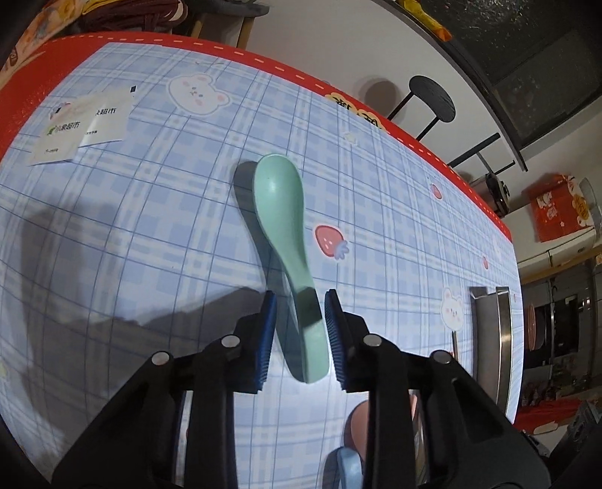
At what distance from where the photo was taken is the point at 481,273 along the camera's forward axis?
310 millimetres

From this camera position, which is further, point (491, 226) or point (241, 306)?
point (491, 226)

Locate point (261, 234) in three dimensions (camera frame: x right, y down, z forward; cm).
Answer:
(-2.6, -0.5, 15.2)

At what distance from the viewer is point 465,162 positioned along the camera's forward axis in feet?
3.957

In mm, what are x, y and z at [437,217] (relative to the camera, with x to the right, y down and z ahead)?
(186, -33, 277)

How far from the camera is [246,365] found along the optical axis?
0.066m

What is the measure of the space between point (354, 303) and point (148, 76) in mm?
282

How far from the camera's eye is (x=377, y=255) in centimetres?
19.6

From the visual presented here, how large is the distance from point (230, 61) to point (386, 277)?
11.18 inches

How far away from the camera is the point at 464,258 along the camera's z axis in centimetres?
28.8

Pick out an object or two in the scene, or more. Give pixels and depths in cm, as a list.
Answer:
- green spoon (280, 211): 15.4 cm

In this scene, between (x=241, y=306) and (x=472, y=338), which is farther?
(x=472, y=338)

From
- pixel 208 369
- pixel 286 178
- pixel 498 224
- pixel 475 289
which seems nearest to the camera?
pixel 208 369

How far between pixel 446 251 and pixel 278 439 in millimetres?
280

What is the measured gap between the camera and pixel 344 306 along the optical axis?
0.163 metres

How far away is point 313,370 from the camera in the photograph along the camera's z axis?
0.130 metres

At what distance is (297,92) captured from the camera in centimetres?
22.6

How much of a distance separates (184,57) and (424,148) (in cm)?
38.8
